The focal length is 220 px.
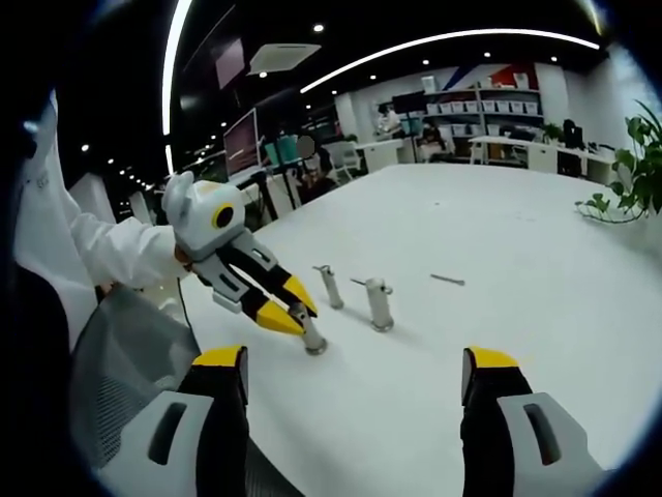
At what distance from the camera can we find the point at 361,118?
5.034 m

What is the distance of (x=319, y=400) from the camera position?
17.7 centimetres

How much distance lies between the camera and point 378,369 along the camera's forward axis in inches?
7.70

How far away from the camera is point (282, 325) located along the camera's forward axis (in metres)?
0.190

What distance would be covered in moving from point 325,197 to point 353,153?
299.6 centimetres

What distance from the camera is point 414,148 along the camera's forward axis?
3600 millimetres

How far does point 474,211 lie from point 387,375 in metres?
0.421

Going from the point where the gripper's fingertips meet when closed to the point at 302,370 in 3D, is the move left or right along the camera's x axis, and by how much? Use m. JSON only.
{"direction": "left", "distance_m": 0.050}

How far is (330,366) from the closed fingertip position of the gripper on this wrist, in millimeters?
105

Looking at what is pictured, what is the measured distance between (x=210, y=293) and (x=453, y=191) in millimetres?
700

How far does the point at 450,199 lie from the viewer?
0.534 m

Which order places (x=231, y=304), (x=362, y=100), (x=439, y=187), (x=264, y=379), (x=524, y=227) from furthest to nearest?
(x=362, y=100), (x=439, y=187), (x=524, y=227), (x=264, y=379), (x=231, y=304)

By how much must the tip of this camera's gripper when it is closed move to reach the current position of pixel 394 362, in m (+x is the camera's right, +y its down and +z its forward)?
(0.046, 0.048, 0.071)

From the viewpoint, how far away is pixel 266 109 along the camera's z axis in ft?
5.470

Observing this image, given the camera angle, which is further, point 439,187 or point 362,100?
point 362,100

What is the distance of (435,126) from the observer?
3.994 meters

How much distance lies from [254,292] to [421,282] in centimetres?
21.6

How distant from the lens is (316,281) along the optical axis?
0.356m

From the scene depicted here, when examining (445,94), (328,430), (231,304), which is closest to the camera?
(328,430)

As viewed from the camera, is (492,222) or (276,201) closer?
(492,222)

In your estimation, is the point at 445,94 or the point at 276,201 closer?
the point at 276,201

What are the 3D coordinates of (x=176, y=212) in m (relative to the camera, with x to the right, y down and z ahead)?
(-0.153, -0.037, 0.154)

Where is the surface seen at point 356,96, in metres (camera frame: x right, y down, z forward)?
(0.324, -4.301, 4.925)

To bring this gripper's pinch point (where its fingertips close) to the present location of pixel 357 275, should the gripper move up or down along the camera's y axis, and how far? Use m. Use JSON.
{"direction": "up", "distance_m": 0.026}

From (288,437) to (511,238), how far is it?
17.34 inches

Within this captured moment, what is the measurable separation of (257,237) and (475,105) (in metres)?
5.521

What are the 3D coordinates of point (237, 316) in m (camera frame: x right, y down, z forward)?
(-0.175, 0.103, 0.318)
